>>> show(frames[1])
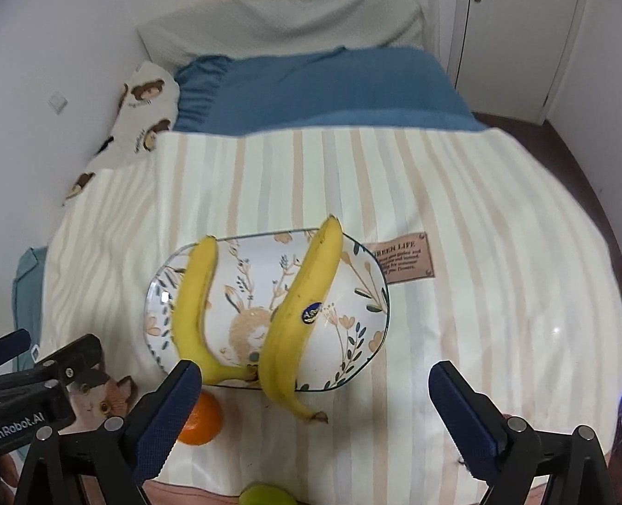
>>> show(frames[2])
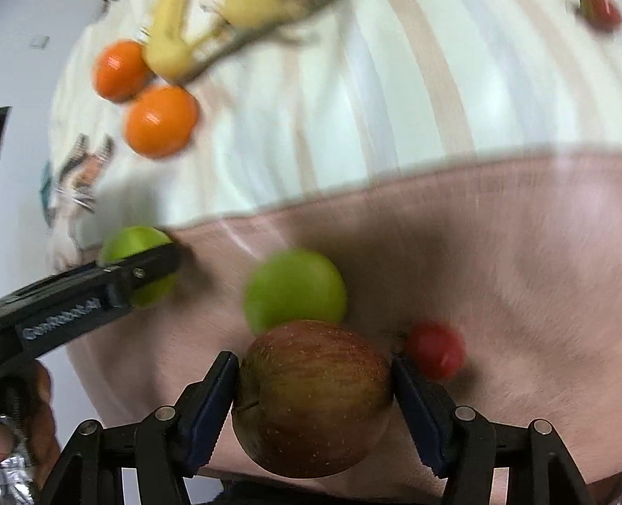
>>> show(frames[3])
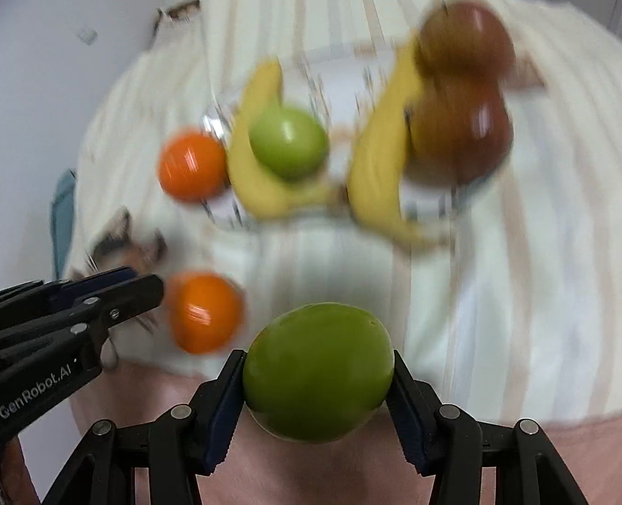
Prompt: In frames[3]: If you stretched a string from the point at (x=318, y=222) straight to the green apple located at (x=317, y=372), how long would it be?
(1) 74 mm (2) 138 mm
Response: 2

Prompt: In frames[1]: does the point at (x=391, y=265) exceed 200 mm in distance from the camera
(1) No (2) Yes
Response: 2

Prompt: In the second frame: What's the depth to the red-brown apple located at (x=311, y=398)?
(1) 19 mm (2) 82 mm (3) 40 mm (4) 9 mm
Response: 2

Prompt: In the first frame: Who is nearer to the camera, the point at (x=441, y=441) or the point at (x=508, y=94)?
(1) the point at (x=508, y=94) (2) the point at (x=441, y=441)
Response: 2

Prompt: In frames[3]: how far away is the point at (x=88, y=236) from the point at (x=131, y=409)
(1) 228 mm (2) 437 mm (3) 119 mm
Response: 1

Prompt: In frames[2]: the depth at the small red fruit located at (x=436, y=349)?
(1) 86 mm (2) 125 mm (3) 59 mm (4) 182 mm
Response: 2

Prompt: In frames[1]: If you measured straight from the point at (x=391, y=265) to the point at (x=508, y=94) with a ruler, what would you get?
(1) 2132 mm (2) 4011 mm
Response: 1

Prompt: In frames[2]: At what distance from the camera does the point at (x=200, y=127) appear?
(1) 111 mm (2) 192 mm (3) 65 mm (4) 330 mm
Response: 2

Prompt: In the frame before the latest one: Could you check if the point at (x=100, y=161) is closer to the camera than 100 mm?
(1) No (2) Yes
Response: 1

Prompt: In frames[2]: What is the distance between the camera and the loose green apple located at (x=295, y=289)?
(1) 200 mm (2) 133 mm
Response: 2

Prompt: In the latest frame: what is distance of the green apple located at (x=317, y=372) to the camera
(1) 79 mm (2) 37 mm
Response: 1

